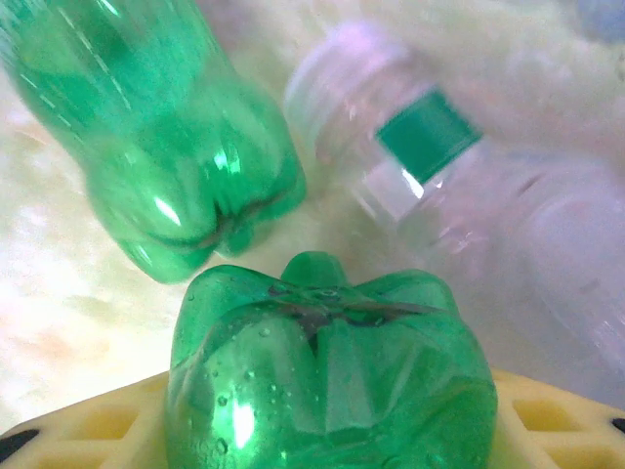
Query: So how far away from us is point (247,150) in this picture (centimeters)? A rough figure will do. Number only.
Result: 10
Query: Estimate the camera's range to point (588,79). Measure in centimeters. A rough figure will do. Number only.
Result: 15
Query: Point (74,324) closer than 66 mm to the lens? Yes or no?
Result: No.
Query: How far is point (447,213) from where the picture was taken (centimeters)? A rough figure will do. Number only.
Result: 14
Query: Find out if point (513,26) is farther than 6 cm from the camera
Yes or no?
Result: Yes.
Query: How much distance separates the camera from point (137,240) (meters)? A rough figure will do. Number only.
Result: 0.10
